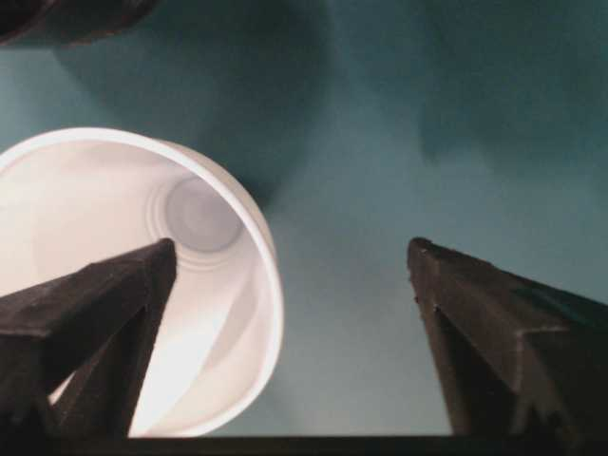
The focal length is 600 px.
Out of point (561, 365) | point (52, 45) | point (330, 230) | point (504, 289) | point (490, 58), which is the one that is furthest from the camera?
point (330, 230)

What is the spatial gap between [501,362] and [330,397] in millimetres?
161

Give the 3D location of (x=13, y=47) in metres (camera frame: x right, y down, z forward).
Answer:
(-0.076, -0.053, 0.148)

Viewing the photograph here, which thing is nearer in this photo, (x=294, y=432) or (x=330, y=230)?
(x=330, y=230)

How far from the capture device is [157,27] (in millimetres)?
195

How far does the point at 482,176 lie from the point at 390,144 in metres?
0.032

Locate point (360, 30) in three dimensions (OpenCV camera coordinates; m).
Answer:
(0.014, -0.072, 0.189)

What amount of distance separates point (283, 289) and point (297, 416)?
0.176 ft

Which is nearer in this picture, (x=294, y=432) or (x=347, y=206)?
(x=347, y=206)

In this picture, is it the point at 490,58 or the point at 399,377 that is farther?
the point at 399,377

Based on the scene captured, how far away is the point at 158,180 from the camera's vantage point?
19.9 centimetres

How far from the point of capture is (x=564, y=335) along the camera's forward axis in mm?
68

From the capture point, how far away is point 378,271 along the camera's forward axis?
0.696ft

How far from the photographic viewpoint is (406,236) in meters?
0.207

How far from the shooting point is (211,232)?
0.214 metres

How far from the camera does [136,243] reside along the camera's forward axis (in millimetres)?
203

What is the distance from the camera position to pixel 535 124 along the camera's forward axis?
0.629 feet

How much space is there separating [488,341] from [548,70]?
0.137 meters

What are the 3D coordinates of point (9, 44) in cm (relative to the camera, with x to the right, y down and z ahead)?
(-7.5, -5.2, 14.3)

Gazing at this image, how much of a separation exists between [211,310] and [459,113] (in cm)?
10.6

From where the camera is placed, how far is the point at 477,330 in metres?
0.084

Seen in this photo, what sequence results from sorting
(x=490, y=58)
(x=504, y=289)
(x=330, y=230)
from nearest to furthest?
1. (x=504, y=289)
2. (x=490, y=58)
3. (x=330, y=230)

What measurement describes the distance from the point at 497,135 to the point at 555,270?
0.052 metres
